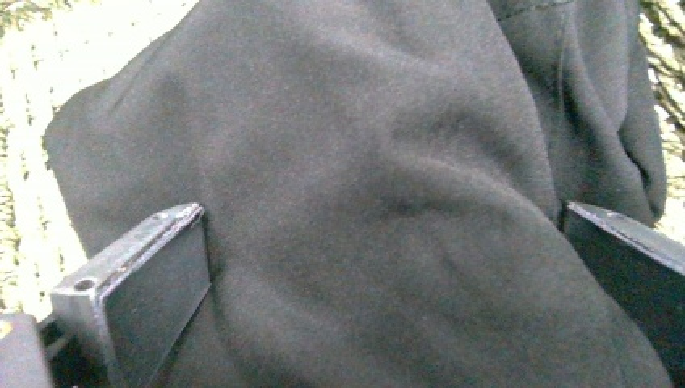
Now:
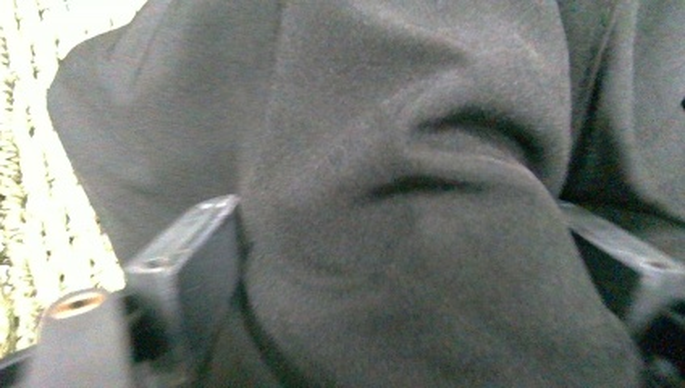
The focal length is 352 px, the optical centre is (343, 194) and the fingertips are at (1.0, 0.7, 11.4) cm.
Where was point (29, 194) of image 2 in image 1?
[23, 237]
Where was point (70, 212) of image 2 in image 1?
[63, 252]
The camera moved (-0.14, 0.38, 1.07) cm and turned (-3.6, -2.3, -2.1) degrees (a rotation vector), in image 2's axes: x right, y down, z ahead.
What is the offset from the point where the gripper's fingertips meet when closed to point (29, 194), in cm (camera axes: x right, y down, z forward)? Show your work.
Match in image 1: (23, 237)
Lens distortion: small
Without the rotation = (23, 237) rotated by (3.6, 2.3, 2.1) degrees = (48, 203)
Shift in x = 48 - 29 = 19 px
Pixels from centre = 48 - 343 = -295 px
Depth = (focal length * move right - pixels from centre * move ahead) / shift = (352 * (-0.14) - (-295) * 1.07) / 19 = (-49.28 - (-315.65)) / 19 = 266.37 / 19 = 14.0 cm
Right of the camera = (x - centre x) * depth / focal length = (29 - 343) * 14.0 / 352 = -12.5 cm
Down from the camera = (y - centre y) * depth / focal length = (194 - 194) * 14.0 / 352 = 0.0 cm
Offset = (right, down, depth) - fingertips = (-12.5, 0.0, 14.0) - (1.0, 0.7, 11.4) = (-13.5, -0.7, 2.6) cm
Would closing now pinch that exact spot? no
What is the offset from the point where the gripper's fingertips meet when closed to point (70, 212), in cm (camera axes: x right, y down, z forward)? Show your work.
Match in image 1: (63, 252)
Lens distortion: small
Without the rotation = (63, 252) rotated by (3.6, 2.3, 2.1) degrees = (86, 218)
Shift in x = 86 - 70 = 16 px
Pixels from centre = 86 - 343 = -257 px
Depth = (focal length * move right - pixels from centre * move ahead) / shift = (352 * (-0.14) - (-257) * 1.07) / 16 = (-49.28 - (-274.99)) / 16 = 225.71 / 16 = 14.1 cm
Right of the camera: about -11.1 cm
Down from the camera: about 0.7 cm
Offset = (right, down, depth) - fingertips = (-11.1, 0.7, 14.1) - (1.0, 0.7, 11.4) = (-12.1, 0.0, 2.7) cm
Would closing now pinch that exact spot? no
